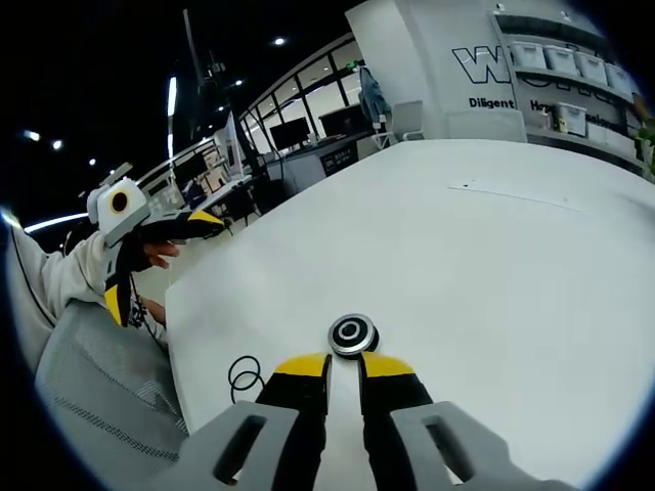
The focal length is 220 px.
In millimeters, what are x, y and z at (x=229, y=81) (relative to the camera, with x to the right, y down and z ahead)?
(-1944, -3093, 2649)

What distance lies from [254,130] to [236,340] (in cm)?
538.2

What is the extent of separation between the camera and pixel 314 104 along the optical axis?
129.42 inches

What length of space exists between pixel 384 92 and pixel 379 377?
2671mm

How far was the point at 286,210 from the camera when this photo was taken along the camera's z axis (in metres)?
0.580

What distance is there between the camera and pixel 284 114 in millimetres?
3794

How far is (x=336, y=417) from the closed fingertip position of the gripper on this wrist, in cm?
6.8

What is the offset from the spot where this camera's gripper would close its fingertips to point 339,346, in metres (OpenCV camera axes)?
(-0.002, 0.018, 0.046)

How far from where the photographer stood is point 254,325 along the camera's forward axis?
24.8cm

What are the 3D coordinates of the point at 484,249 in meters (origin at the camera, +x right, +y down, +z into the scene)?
(0.182, -0.004, 0.224)

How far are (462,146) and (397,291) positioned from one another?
2.369 ft

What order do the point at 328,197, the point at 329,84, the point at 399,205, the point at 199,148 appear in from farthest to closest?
the point at 199,148, the point at 329,84, the point at 328,197, the point at 399,205

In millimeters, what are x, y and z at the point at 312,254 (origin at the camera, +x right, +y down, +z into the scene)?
(-39, 3, 343)

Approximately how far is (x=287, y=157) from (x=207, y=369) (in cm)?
233.4

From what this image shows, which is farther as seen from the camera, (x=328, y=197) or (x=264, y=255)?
(x=328, y=197)

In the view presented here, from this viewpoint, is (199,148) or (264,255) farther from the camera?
(199,148)

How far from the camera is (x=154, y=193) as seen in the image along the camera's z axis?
3.560 metres

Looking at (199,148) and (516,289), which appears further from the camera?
(199,148)

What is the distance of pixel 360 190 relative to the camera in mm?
517

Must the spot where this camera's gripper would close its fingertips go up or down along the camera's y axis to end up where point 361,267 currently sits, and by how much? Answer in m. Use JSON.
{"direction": "up", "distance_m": 0.042}

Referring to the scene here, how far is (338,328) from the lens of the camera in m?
0.185

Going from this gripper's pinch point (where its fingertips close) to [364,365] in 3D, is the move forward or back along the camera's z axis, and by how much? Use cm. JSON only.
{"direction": "back", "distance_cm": 3.2}

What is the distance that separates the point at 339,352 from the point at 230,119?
760 millimetres

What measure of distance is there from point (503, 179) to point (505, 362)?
0.409 metres

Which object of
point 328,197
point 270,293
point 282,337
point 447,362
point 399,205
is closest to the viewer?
point 447,362

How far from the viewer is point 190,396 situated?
17.1cm

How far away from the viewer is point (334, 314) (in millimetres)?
227
